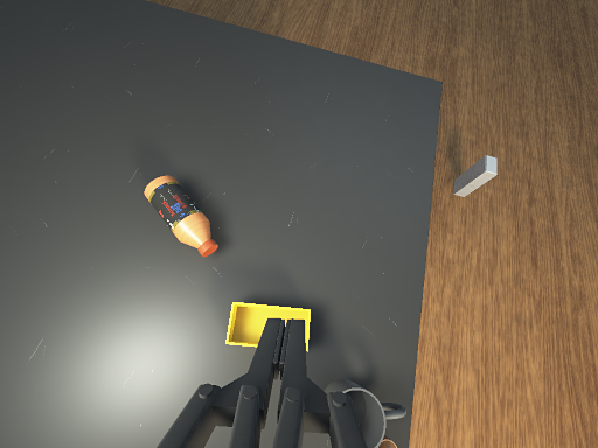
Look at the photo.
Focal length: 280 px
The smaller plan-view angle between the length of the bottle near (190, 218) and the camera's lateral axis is 49°.
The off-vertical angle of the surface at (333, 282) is 90°.
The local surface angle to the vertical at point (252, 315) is 90°.
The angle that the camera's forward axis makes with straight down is 21°.
